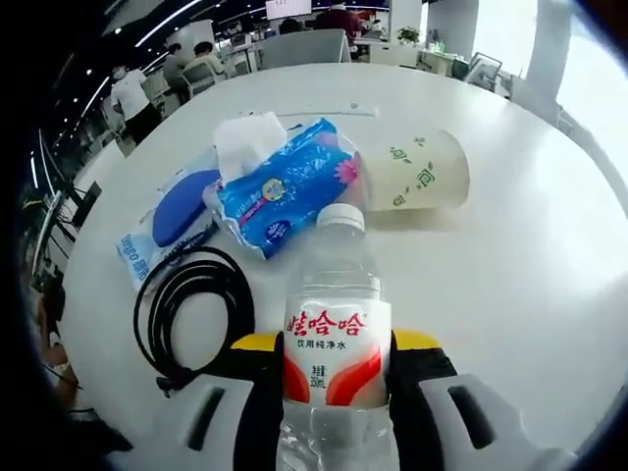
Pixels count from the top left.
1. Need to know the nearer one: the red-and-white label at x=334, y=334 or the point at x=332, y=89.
red-and-white label at x=334, y=334
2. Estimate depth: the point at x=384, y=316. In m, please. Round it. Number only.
0.09
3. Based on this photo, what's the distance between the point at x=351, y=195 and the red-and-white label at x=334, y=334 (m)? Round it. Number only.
0.15
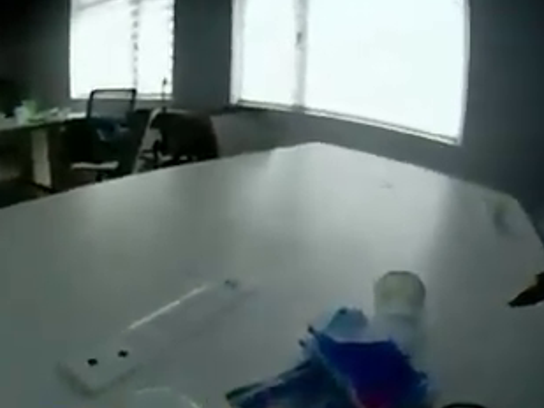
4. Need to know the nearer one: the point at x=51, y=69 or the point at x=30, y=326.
point at x=30, y=326
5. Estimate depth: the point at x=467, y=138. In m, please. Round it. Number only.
2.01
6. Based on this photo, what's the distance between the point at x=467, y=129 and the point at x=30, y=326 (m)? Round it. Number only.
2.28
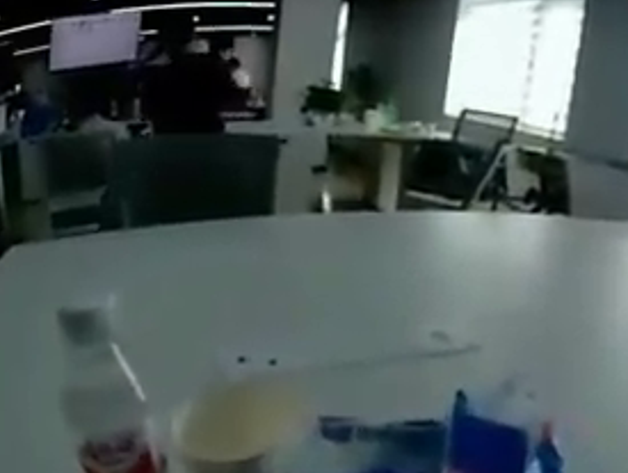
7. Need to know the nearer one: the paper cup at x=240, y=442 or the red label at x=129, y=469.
red label
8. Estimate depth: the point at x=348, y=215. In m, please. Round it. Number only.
1.06
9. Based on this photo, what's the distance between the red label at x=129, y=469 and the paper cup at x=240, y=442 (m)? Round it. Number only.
0.08
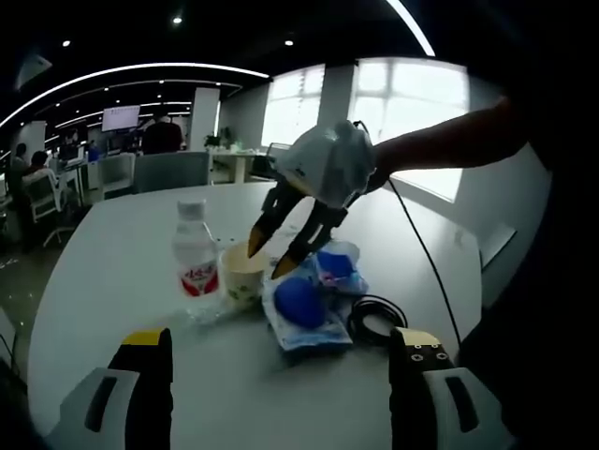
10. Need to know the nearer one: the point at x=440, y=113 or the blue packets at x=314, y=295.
blue packets at x=314, y=295
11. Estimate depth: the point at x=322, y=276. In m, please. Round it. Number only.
0.36
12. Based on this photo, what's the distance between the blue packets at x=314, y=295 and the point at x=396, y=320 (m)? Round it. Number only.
0.16
